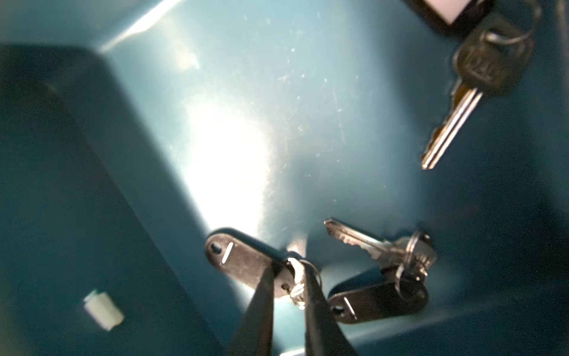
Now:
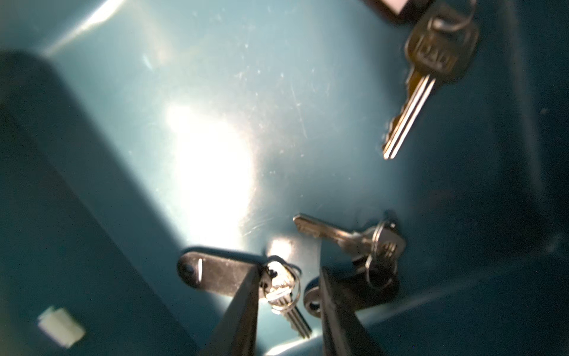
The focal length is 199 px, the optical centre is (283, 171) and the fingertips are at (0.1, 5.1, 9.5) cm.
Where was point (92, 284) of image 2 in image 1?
[131, 270]
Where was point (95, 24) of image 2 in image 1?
[149, 23]
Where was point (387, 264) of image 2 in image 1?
[417, 275]
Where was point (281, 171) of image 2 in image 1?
[317, 174]
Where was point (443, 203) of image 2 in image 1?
[480, 218]
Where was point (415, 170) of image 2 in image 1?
[450, 182]
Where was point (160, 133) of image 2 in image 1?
[203, 130]
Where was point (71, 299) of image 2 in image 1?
[111, 284]
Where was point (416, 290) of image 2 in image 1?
[445, 304]
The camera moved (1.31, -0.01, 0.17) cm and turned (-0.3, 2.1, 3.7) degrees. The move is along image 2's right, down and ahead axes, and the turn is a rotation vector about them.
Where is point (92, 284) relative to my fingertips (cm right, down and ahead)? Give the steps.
Match in image 1: (131, 270)
Lens distortion: small
Without the rotation = (131, 270) rotated by (0.3, -2.1, -3.7) degrees = (127, 282)
Parallax in x = 127 − 92 = 35 px
Pixels from centre = 127 − 283 = -156 px
Depth = (focal length × move right − pixels from centre × move ahead) / parallax = (199 × 1.31 − (-156) × 0.17) / 35 = (260.69 − (-26.52)) / 35 = 287.21 / 35 = 8.2 cm
Right of the camera ≈ -7.9 cm
Down from the camera ≈ 4.4 cm
From the fingertips = (right, down, depth) − fingertips = (-7.9, 4.4, 8.2) − (0.1, 5.1, 9.5) = (-8.0, -0.7, -1.3) cm
If I closed now, would that point be between the fingertips? no
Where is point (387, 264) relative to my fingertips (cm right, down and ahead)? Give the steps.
Match in image 1: (417, 275)
Lens distortion: small
Without the rotation = (417, 275) rotated by (0.3, -2.1, -3.7) degrees = (412, 263)
Parallax in x = 412 − 387 = 25 px
Pixels from centre = 412 − 283 = 129 px
Depth = (focal length × move right − pixels from centre × move ahead) / parallax = (199 × 1.31 − 129 × 0.17) / 25 = (260.69 − 21.93) / 25 = 238.76 / 25 = 9.6 cm
Right of the camera ≈ 5.0 cm
Down from the camera ≈ 4.2 cm
From the fingertips = (right, down, depth) − fingertips = (5.0, 4.2, 9.6) − (0.1, 5.1, 9.5) = (4.9, -0.9, 0.1) cm
If I closed now, would that point be between the fingertips? maybe
